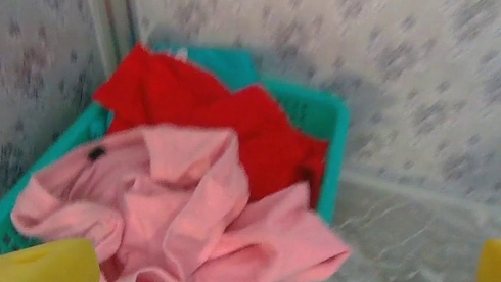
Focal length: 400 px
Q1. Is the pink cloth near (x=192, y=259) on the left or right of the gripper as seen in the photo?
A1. left

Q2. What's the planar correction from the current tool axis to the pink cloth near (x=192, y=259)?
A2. left: 6.7 cm, then down: 15.1 cm

